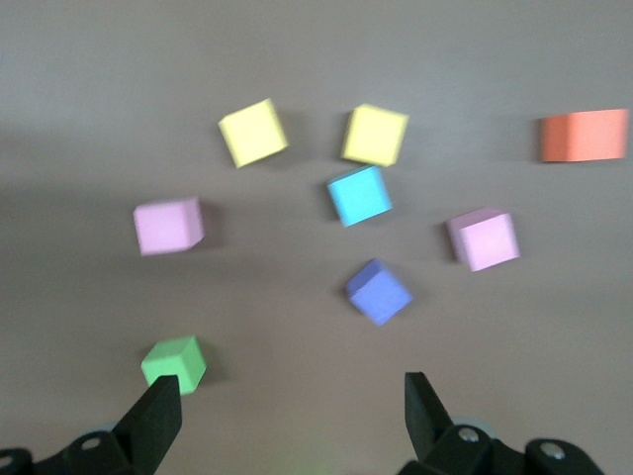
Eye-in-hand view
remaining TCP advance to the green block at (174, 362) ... 35.2 centimetres
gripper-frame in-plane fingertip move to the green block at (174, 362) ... 18.7 centimetres left, 15.4 centimetres down
